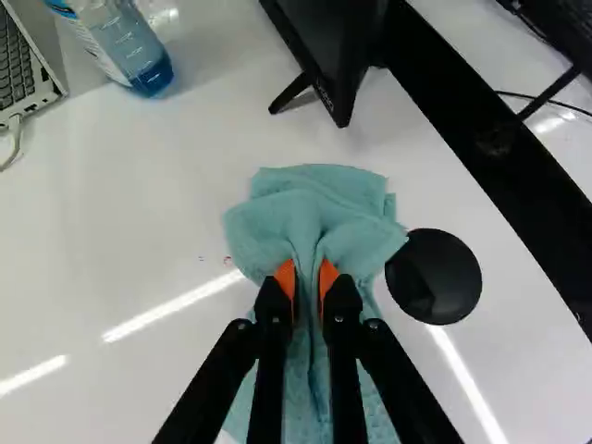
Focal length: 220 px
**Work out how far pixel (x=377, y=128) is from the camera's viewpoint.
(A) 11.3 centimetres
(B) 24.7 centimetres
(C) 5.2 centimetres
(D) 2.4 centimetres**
B

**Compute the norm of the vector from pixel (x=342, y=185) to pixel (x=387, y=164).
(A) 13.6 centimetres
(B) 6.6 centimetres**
B

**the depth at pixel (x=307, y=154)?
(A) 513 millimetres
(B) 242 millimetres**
B

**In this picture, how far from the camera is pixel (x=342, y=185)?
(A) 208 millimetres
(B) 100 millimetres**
A

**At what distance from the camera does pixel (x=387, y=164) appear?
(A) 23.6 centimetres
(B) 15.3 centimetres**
A

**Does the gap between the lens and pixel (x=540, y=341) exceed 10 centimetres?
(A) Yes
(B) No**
A

